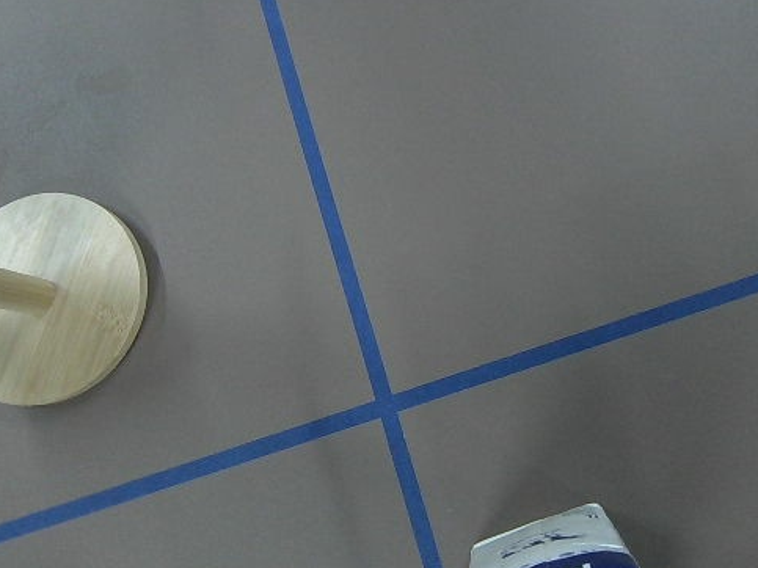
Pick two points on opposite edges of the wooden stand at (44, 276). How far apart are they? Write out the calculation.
Real size: about 12.7 cm
Edges: (44, 193), (44, 404)
Apparent size = 404 - 193 = 211 px
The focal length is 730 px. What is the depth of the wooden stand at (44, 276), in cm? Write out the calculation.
Distance from the camera = focal length * real size / apparent size = 730 * 12.7 / 211 = 43.9 cm
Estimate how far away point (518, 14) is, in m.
0.460
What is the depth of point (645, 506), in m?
0.395
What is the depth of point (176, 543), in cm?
41.3
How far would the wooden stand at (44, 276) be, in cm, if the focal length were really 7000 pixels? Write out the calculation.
Distance from the camera = focal length * real size / apparent size = 7000 * 12.7 / 211 = 421.3 cm
